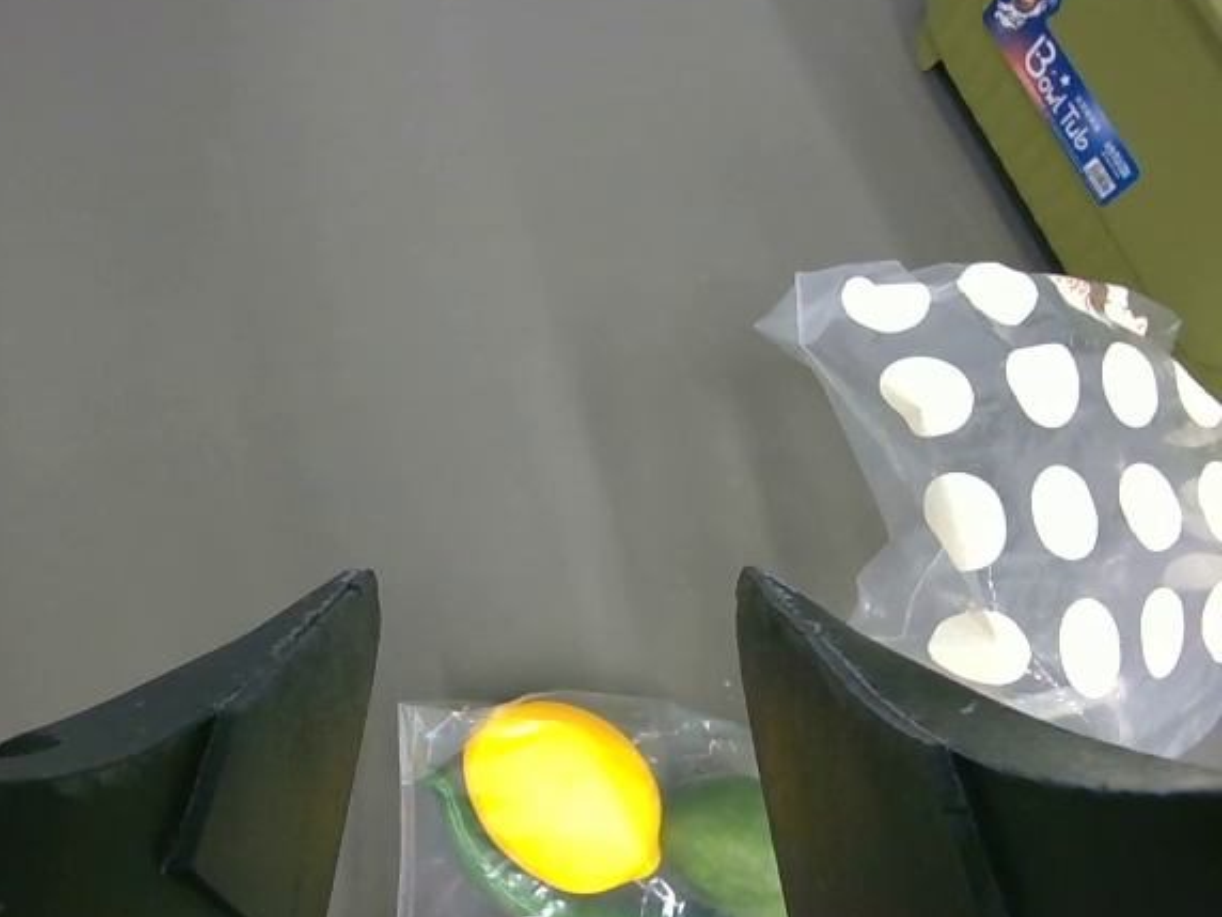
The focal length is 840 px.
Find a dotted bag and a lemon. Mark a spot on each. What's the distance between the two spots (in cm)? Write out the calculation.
Dotted bag: pixel (1035, 439), depth ~ 25.9 cm
Lemon: pixel (565, 796), depth ~ 32.0 cm
Gap across the image ~ 19.8 cm
Depth gap = 32.0 - 25.9 = 6.1 cm
Total distance = sqrt(gap across the image**2 + depth gap**2) = sqrt(19.8**2 + 6.1**2) = 20.7 cm
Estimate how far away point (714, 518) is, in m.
0.413
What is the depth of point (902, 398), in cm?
26.3
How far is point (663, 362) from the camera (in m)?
0.431
